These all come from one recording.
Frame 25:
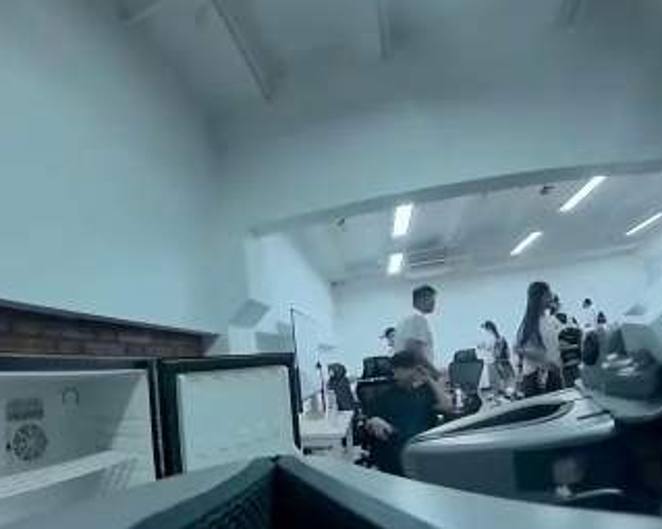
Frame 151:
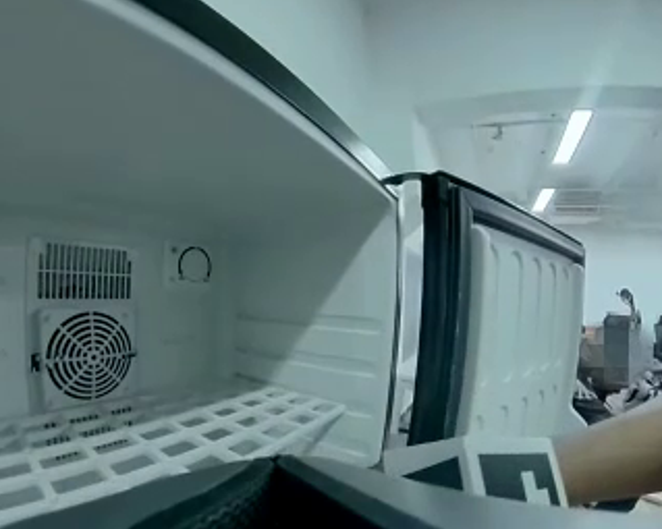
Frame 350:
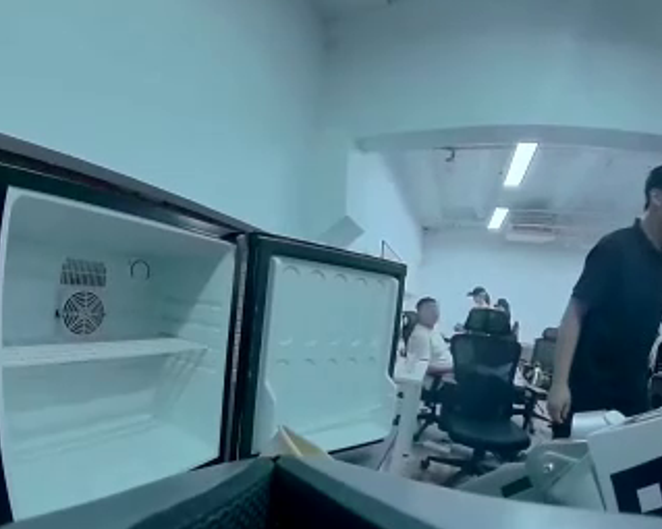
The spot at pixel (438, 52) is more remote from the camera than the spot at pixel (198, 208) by 0.8 m.
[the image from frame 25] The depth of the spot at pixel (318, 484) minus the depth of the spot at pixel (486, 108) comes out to -2.0 m.
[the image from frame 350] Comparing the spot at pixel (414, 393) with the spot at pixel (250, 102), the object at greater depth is the spot at pixel (414, 393).
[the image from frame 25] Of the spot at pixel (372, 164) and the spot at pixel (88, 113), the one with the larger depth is the spot at pixel (372, 164).
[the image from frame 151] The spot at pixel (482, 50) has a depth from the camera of 1.5 m.
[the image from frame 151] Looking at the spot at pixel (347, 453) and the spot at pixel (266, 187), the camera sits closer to the spot at pixel (266, 187).
